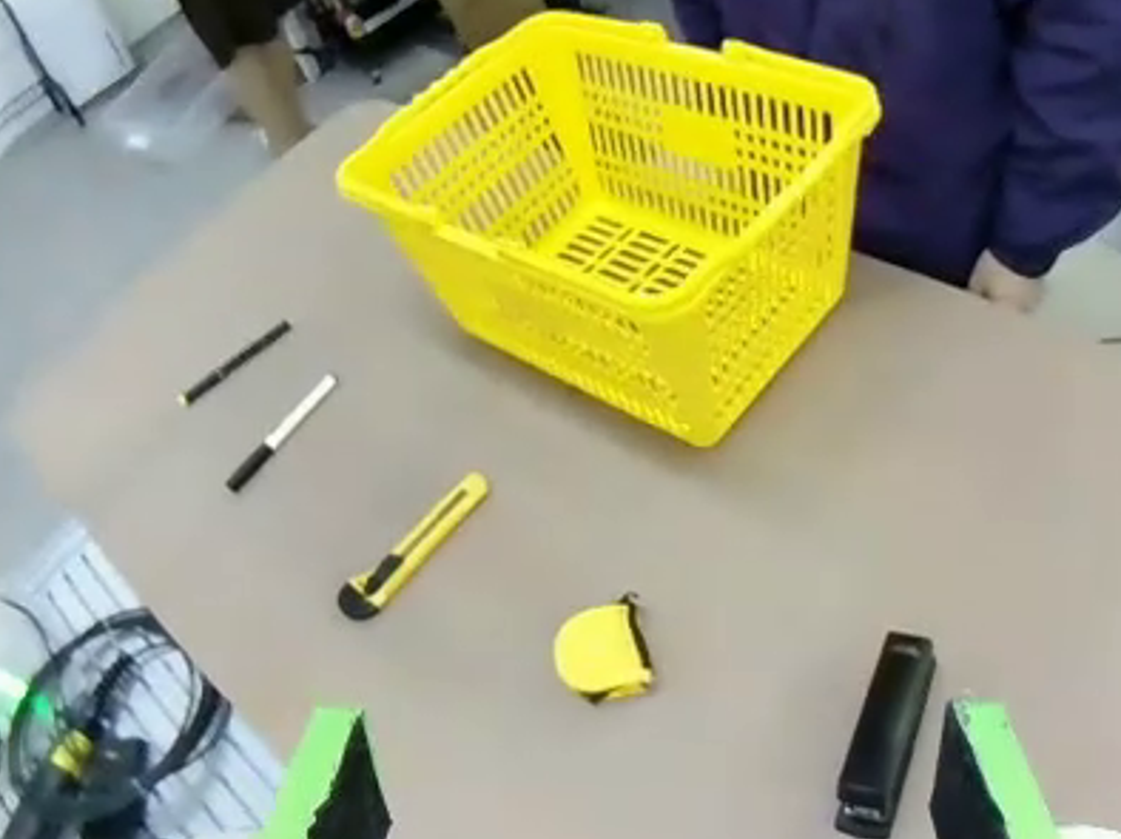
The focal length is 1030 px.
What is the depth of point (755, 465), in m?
0.73
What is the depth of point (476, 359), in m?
0.87
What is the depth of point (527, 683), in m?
0.66
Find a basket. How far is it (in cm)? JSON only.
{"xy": [624, 206], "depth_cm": 94.1}
